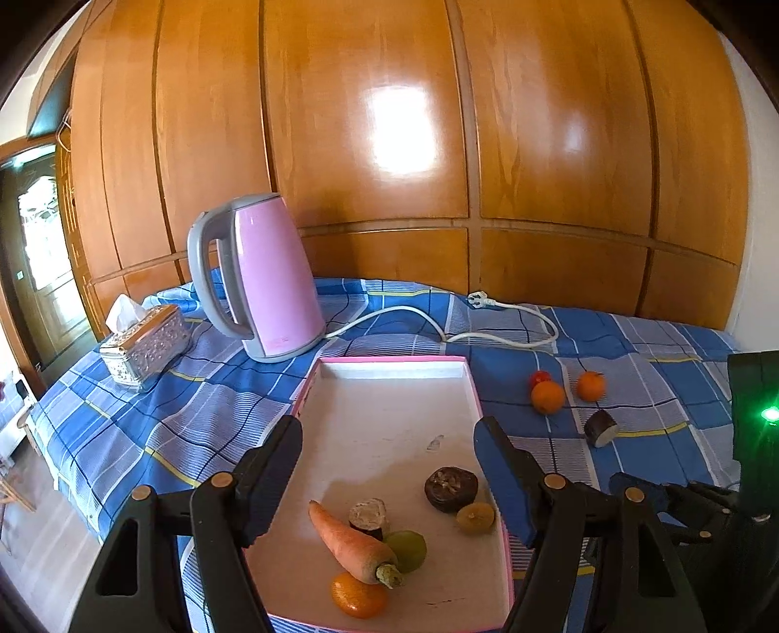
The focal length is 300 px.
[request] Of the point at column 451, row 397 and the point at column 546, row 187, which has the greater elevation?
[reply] the point at column 546, row 187
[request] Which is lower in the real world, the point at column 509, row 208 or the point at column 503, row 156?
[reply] the point at column 509, row 208
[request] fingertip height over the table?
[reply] 14.3 cm
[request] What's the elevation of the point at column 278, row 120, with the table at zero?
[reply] 36.5 cm
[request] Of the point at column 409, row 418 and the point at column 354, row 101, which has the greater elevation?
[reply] the point at column 354, row 101
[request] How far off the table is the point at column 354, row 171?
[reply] 23.1 cm
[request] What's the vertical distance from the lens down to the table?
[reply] 24.4 cm
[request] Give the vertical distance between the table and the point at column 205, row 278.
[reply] 15.1 cm
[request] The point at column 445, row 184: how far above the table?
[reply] 20.2 cm
